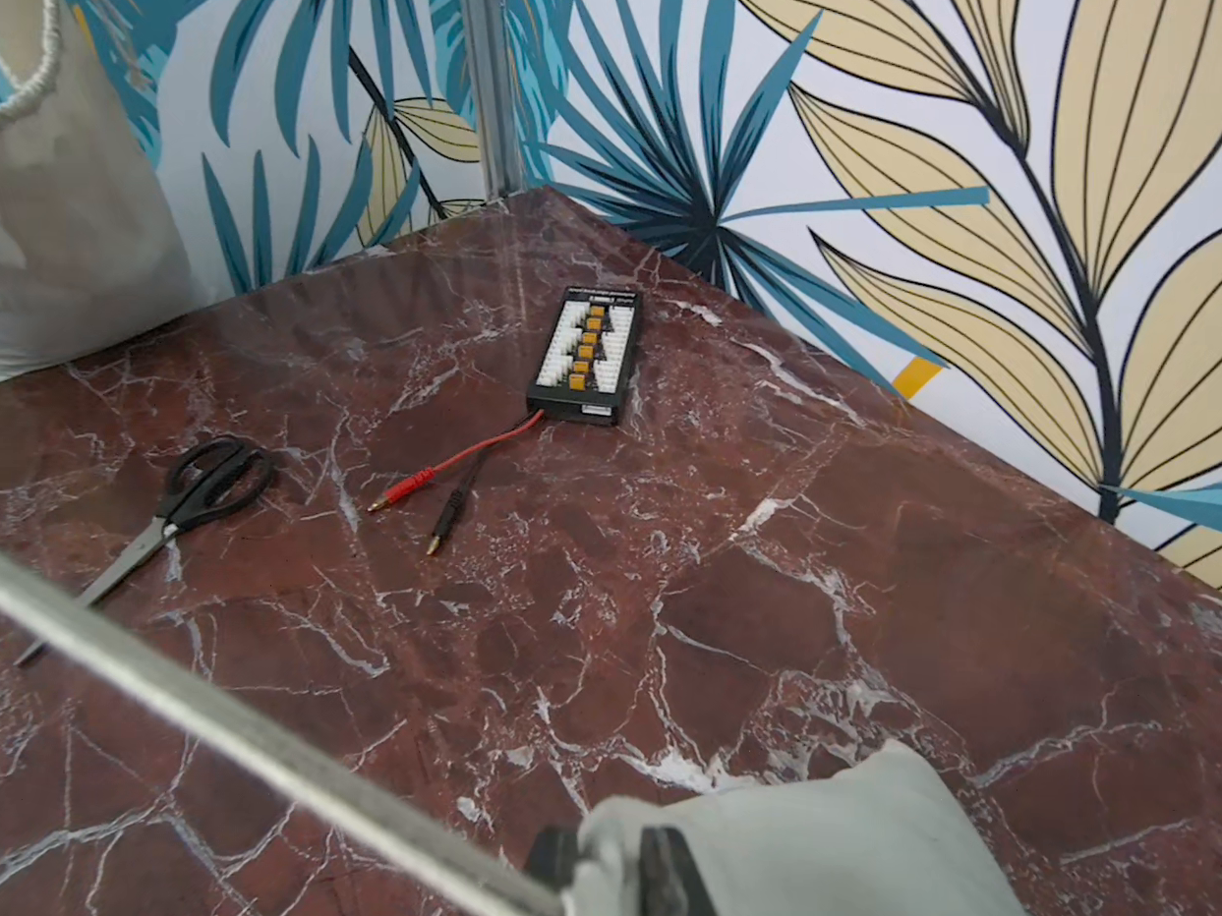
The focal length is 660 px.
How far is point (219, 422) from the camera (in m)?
0.485
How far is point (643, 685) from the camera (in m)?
0.347
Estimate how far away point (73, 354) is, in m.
0.524
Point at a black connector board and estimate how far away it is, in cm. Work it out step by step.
Pixel: (581, 381)
Opposite edges: (547, 344), (633, 362)
Span in the image = √((633 − 547)² + (362 − 344)²) = 88 px
True span ≈ 6.9 cm
Distance from the camera = focal length × true span / span in the image = 660 × 6.9 / 88 = 51.8 cm
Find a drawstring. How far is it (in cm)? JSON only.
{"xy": [103, 13], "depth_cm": 50.1}
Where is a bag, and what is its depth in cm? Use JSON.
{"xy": [30, 185], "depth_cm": 35.7}
